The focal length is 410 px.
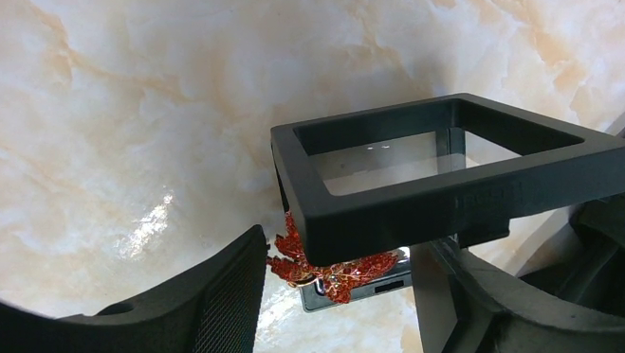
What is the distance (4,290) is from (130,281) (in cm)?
3.9

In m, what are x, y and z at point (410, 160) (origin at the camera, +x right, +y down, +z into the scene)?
(0.038, -0.006, 0.155)

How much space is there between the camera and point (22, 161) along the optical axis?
134 millimetres

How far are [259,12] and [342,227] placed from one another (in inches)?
3.51

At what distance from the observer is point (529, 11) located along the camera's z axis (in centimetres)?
14.6

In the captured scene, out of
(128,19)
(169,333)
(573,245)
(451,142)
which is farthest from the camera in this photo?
(573,245)

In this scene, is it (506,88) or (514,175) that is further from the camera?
(506,88)

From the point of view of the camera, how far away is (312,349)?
175 millimetres

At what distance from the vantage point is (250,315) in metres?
0.11

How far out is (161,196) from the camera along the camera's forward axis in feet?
0.47

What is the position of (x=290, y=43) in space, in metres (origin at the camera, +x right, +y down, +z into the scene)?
(-0.007, -0.044, 0.136)

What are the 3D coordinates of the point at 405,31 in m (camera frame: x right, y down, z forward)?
(0.033, -0.051, 0.141)

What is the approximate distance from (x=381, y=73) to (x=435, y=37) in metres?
0.02

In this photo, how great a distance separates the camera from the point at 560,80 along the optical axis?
15.7cm

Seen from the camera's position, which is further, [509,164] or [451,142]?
[451,142]

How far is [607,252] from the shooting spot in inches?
6.31

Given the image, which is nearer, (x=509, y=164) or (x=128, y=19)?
(x=509, y=164)

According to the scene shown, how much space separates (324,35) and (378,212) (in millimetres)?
85

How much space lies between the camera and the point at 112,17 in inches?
4.95

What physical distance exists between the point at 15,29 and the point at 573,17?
18.8 cm

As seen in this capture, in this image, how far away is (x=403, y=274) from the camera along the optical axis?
0.523 feet

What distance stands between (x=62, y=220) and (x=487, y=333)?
0.14 metres

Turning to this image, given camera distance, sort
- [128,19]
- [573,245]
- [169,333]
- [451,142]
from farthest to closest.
1. [573,245]
2. [451,142]
3. [128,19]
4. [169,333]
